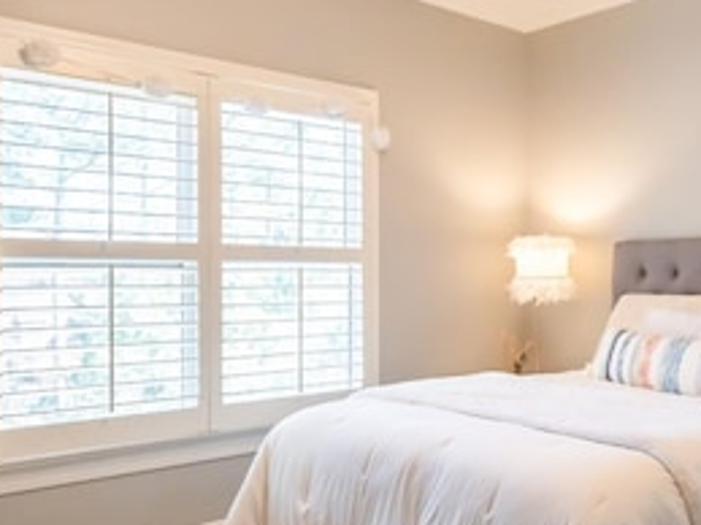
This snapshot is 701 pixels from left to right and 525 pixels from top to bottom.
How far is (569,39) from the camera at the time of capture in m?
4.22

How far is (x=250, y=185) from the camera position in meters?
3.49

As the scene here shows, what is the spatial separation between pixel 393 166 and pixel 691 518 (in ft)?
8.36

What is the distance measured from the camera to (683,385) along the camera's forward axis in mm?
2687

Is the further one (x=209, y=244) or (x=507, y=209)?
(x=507, y=209)

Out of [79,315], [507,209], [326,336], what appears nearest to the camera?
[79,315]

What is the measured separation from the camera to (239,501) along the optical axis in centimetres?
269

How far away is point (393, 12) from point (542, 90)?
1.00 metres

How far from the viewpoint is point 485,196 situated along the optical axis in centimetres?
427

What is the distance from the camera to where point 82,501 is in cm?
316

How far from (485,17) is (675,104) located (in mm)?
1203

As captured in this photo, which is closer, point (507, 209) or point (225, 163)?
point (225, 163)

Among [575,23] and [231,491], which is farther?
[575,23]

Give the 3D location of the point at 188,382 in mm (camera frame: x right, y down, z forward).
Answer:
(-608, 474, 3317)

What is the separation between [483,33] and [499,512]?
124 inches

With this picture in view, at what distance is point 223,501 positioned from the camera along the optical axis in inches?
137

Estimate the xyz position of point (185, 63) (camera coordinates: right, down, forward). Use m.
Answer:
(-0.62, -0.80, 3.33)

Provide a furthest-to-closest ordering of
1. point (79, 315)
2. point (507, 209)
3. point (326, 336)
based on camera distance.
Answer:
point (507, 209)
point (326, 336)
point (79, 315)

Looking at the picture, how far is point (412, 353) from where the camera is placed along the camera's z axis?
3.98 m

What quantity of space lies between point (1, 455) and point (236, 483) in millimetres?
916

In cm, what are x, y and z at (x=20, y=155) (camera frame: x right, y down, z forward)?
(-111, -37, 302)

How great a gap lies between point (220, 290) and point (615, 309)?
1739 mm

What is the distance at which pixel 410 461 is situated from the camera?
2080 millimetres
